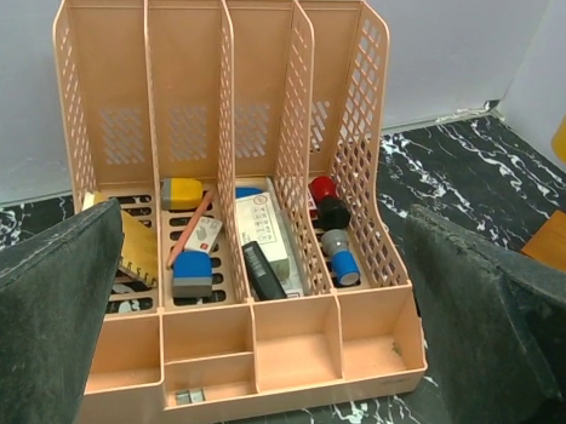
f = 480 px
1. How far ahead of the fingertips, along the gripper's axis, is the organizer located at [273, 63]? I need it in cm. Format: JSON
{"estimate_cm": 36.6}
